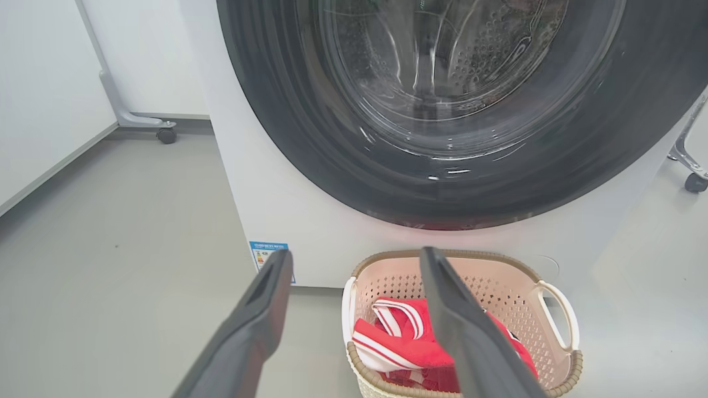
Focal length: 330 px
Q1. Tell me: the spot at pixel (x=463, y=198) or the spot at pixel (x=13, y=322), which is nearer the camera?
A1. The spot at pixel (x=463, y=198).

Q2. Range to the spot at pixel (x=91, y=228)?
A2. 0.716m.

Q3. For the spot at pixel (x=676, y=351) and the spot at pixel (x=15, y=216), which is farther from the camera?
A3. The spot at pixel (x=15, y=216).

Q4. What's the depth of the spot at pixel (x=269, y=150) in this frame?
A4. 0.418m.

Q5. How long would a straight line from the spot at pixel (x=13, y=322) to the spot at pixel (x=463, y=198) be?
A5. 0.751m.

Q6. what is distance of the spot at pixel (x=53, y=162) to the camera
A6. 0.729m.

